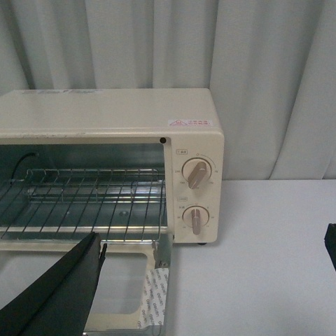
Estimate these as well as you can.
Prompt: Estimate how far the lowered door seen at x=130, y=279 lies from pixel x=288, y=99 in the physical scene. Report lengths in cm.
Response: 41.4 centimetres

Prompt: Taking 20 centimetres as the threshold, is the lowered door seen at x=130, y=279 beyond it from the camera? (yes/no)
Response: yes

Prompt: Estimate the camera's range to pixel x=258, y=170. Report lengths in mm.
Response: 599 millimetres

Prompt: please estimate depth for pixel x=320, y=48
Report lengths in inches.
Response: 16.9 inches

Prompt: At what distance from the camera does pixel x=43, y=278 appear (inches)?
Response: 3.0 inches

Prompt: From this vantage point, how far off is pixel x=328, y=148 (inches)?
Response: 21.2 inches

